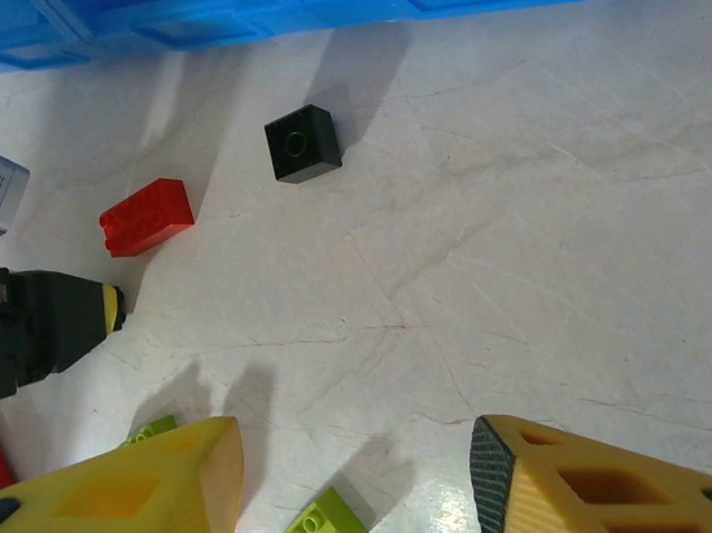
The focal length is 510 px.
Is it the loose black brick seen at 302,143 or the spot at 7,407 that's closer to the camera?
the loose black brick seen at 302,143
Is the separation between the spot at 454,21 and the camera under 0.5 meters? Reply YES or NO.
YES
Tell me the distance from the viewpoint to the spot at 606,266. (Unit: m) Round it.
0.22 meters
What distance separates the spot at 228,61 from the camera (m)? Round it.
0.31 meters
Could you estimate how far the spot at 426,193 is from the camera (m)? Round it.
0.26 meters
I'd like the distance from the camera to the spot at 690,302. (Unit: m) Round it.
0.21 meters
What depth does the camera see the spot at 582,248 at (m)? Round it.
0.22 meters
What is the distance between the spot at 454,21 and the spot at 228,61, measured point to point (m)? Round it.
0.14 meters
